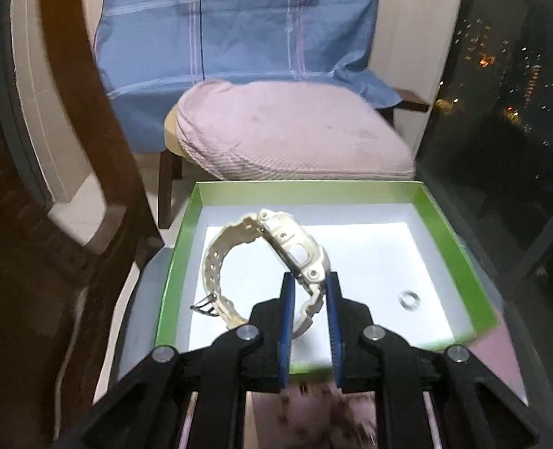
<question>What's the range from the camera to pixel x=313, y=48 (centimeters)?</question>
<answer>Roughly 76.7 centimeters.</answer>
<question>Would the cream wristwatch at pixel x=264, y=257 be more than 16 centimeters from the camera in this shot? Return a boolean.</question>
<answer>True</answer>
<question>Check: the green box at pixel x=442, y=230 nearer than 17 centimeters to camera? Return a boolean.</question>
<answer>False</answer>
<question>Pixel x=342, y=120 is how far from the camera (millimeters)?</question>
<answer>I'd estimate 427 millimeters.</answer>
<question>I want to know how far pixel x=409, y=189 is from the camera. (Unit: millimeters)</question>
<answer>311 millimeters, roughly.</answer>
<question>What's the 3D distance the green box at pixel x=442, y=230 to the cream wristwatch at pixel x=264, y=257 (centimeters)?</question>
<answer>Estimated: 20.4 centimeters.</answer>
